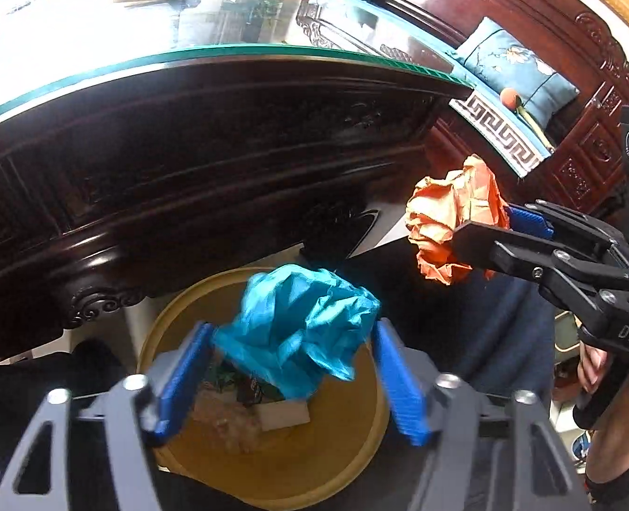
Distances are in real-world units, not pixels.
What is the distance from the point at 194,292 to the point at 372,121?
0.268 m

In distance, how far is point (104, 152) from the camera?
0.140 meters

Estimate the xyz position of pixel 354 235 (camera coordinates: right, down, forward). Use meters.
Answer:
(0.073, -0.037, 0.521)

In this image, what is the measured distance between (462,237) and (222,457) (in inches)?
16.94

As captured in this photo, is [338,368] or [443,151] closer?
[338,368]

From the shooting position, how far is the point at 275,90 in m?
0.181

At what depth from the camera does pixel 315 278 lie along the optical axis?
0.340 ft

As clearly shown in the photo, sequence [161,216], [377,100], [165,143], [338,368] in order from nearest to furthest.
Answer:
1. [338,368]
2. [165,143]
3. [161,216]
4. [377,100]

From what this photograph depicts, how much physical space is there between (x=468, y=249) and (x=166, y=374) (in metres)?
0.121

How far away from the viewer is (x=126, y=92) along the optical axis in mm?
107

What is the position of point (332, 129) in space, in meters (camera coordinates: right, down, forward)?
(0.019, -0.122, 0.262)

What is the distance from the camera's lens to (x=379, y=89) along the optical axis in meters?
0.232

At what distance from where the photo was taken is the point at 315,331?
3.86 inches

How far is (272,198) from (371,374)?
237 millimetres

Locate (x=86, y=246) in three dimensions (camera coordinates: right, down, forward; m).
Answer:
(-0.187, -0.007, 0.184)

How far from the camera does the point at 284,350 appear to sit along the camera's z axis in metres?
0.096

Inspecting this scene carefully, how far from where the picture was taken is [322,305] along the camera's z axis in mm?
102

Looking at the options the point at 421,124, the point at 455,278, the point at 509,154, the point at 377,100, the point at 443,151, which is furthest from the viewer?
the point at 443,151

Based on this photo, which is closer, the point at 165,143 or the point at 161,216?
the point at 165,143

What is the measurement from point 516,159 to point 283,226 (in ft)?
2.084

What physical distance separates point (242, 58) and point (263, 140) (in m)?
0.096

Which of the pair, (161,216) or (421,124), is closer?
(161,216)

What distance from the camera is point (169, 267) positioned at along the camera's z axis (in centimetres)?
26.9
